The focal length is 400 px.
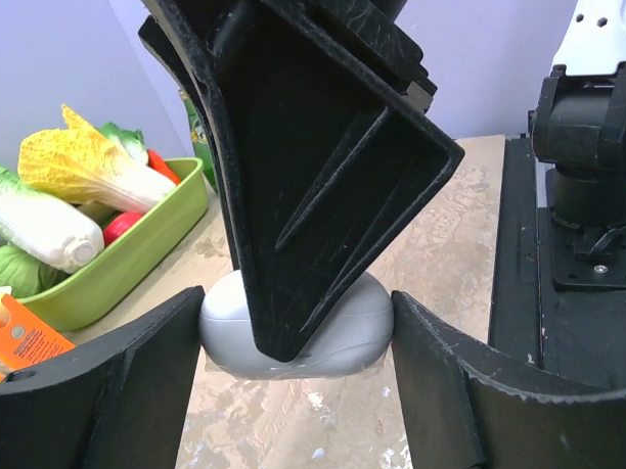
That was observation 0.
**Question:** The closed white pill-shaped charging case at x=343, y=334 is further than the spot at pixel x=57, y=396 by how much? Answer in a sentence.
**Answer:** Taking the spot at pixel x=57, y=396 as the reference, the closed white pill-shaped charging case at x=343, y=334 is farther away by 0.062 meters.

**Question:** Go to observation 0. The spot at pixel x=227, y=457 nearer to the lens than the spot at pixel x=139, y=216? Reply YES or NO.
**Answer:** YES

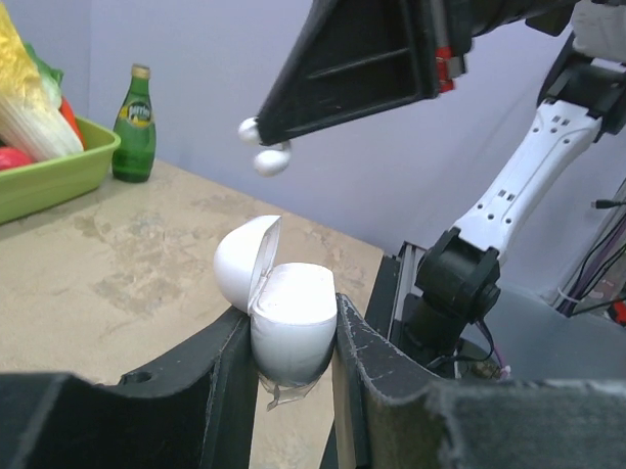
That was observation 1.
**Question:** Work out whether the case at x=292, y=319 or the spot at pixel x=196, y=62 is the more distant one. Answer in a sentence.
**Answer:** As for the case at x=292, y=319 and the spot at pixel x=196, y=62, the farther away is the spot at pixel x=196, y=62.

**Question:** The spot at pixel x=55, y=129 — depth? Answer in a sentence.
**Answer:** The camera is separated from the spot at pixel x=55, y=129 by 0.521 meters.

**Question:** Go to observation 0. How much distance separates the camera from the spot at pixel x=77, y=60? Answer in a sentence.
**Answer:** Along the camera's viewing axis, the spot at pixel x=77, y=60 is 0.733 meters out.

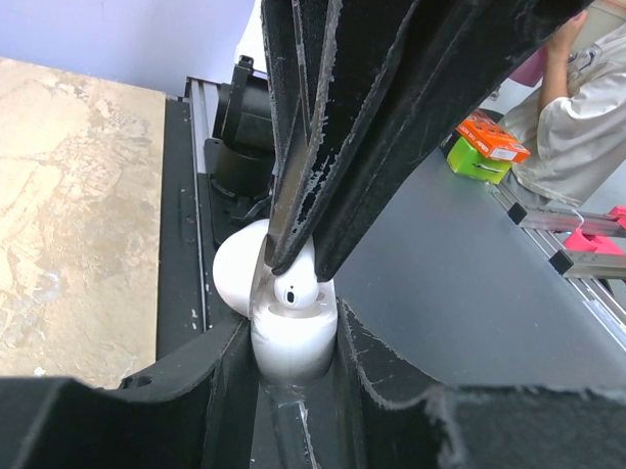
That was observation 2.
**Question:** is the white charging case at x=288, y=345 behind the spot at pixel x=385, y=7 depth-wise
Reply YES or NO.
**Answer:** YES

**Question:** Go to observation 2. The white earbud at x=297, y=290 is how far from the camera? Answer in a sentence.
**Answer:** The white earbud at x=297, y=290 has a depth from the camera of 0.103 meters.

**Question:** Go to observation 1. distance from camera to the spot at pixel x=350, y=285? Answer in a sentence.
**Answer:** In camera coordinates, the spot at pixel x=350, y=285 has a depth of 0.596 meters.

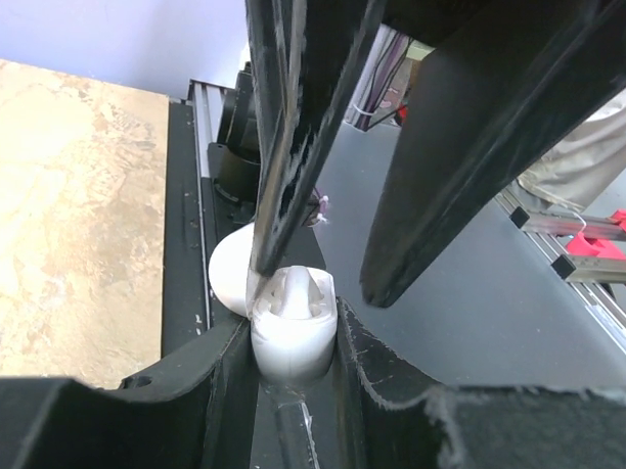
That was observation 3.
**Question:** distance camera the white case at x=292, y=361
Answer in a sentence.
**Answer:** From where the picture was taken, the white case at x=292, y=361 is about 0.102 meters away.

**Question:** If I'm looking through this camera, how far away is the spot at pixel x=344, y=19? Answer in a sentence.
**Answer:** The spot at pixel x=344, y=19 lies at roughly 0.064 meters from the camera.

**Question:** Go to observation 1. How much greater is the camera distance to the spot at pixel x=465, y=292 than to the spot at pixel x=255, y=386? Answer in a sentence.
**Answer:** The spot at pixel x=465, y=292 sits deeper in the scene than the spot at pixel x=255, y=386, by 0.304 meters.

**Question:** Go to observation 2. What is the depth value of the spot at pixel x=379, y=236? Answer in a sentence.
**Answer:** The spot at pixel x=379, y=236 is at a depth of 0.496 meters.

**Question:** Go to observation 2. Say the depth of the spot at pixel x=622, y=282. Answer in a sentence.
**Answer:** The spot at pixel x=622, y=282 sits 0.647 meters from the camera.

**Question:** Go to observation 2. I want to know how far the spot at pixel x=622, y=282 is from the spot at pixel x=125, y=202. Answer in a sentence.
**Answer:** The estimated distance from the spot at pixel x=125, y=202 to the spot at pixel x=622, y=282 is 0.754 meters.

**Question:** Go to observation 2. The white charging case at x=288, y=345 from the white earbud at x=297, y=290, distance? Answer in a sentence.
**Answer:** The Euclidean distance from the white charging case at x=288, y=345 to the white earbud at x=297, y=290 measures 0.014 meters.

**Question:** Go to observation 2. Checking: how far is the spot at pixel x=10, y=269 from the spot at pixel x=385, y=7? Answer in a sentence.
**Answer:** The spot at pixel x=385, y=7 lies at a distance from the spot at pixel x=10, y=269 of about 0.350 meters.

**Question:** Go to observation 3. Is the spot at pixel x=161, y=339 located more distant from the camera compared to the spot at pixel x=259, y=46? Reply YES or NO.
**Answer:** YES

